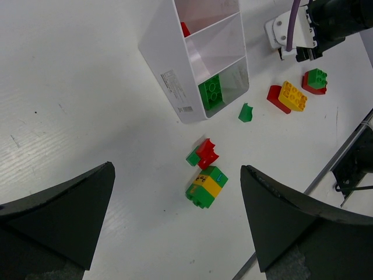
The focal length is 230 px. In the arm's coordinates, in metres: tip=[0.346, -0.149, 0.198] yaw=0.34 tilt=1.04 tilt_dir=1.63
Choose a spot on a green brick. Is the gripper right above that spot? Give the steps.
Green brick: pixel (211, 92)
Spot straight below the gripper: (124, 164)
Error right in the picture ≈ 0.124 m
Error up in the picture ≈ 0.112 m
Picture right, in the arm's axes = (cos(yaw), sin(yaw)) = (cos(0.34), sin(0.34)) = (0.943, 0.333)
Picture up, in the arm's axes = (-sin(yaw), cos(yaw)) = (-0.333, 0.943)
Move = error right × picture right + error up × picture up = 0.124 × (0.943, 0.333) + 0.112 × (-0.333, 0.943) = (0.080, 0.147) m
Goal = tip + move = (0.346, -0.149) + (0.080, 0.147) = (0.426, -0.002) m
Distance to move = √(0.080² + 0.147²) = 0.167 m
Lined up (within 0.02 m)? 0.167 ≥ 0.02, so no
